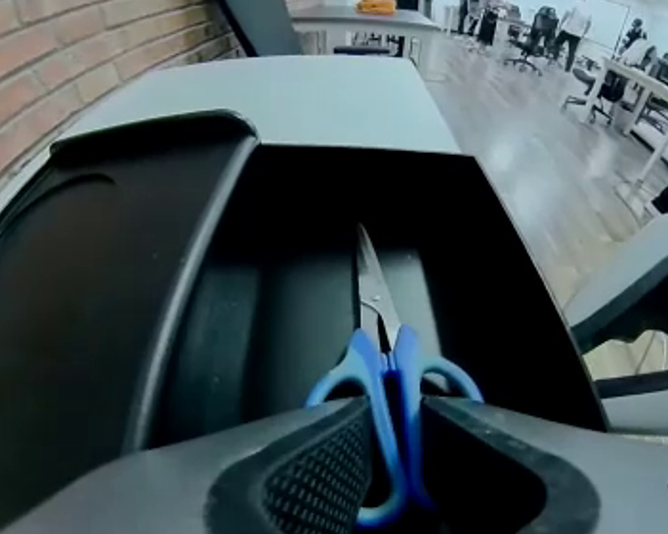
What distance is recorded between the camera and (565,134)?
6.909 ft

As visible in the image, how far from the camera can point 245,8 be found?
0.72m

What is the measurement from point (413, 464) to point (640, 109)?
165.82 inches

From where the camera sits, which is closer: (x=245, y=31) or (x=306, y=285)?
(x=306, y=285)

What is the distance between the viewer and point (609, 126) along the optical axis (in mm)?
2342

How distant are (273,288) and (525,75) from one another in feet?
17.25

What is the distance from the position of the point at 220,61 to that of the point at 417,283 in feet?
2.29

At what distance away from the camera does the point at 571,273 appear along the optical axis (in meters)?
1.13

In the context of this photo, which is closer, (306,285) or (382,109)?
(306,285)

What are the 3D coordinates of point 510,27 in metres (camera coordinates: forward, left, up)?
(3.371, -2.782, 4.105)

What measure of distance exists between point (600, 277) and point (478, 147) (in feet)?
7.37

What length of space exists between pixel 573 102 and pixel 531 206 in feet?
8.93

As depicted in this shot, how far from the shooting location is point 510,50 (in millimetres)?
3621

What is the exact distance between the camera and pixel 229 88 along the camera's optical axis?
0.44 metres

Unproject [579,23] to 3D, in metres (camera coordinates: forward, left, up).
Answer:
(2.561, -3.562, 3.827)

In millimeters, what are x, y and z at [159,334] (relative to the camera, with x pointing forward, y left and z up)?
(76, 49, -19)

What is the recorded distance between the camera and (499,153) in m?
1.85

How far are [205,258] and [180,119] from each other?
0.292 ft

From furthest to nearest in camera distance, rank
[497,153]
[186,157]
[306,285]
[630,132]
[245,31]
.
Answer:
1. [630,132]
2. [497,153]
3. [245,31]
4. [306,285]
5. [186,157]

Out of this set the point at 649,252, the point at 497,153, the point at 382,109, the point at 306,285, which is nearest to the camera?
the point at 649,252

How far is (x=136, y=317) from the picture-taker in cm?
8.0

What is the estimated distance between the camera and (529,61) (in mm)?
3459
